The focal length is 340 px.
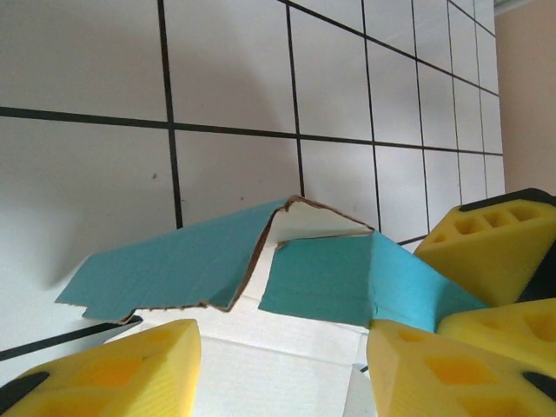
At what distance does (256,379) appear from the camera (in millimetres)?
223

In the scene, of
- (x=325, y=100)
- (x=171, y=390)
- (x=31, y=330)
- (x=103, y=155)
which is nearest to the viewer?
(x=171, y=390)

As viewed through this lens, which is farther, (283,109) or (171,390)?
(283,109)

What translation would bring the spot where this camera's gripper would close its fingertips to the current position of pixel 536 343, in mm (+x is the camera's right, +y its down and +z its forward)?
(74, 5, 6)

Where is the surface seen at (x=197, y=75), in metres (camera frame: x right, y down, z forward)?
(-0.047, -0.080, 0.202)

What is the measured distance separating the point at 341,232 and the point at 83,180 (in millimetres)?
128

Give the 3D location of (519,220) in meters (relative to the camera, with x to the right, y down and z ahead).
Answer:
(0.105, 0.004, 0.147)

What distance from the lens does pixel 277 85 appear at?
244 millimetres

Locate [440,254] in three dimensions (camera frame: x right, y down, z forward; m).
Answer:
(0.069, 0.018, 0.144)

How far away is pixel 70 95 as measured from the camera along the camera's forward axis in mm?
158

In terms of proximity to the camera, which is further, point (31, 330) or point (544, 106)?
point (544, 106)

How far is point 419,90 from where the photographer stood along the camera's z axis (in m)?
0.386

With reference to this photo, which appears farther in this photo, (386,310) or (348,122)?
(348,122)

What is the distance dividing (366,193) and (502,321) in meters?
0.210

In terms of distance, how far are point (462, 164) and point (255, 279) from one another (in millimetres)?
373

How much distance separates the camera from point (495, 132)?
0.559m

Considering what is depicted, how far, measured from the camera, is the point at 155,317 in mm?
181

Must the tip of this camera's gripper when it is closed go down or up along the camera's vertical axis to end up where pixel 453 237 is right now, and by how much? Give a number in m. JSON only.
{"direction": "up", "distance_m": 0.023}

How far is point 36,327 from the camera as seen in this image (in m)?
0.147

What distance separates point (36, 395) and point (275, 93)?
221 mm

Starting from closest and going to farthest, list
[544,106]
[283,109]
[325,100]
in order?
[283,109], [325,100], [544,106]

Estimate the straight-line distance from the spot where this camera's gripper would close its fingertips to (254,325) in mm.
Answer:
136

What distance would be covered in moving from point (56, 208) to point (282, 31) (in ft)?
0.628

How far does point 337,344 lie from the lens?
0.277 meters

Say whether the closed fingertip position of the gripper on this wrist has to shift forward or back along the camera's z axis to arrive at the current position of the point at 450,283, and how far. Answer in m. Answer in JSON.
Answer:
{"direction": "forward", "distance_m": 0.033}

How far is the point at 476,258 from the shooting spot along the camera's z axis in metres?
0.143

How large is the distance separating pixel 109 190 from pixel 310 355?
18.3 centimetres
